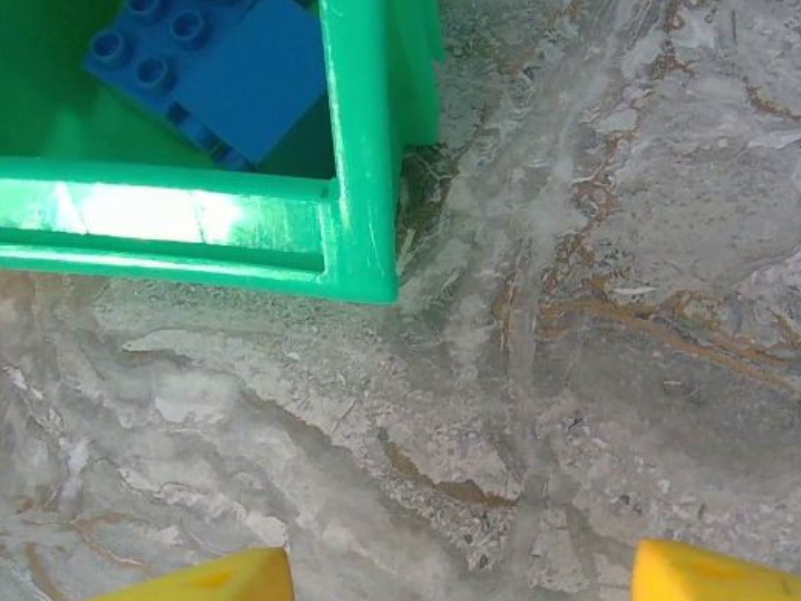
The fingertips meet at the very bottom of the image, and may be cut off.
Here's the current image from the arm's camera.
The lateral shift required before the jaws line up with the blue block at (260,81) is 4.8 centimeters to the left.
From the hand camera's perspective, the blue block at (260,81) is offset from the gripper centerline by 6.8 centimeters up.
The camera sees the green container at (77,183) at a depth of 13.3 centimeters.
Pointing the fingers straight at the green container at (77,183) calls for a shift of 8.5 centimeters to the left and 4.8 centimeters up.
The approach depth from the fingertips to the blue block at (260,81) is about 9.0 centimeters.
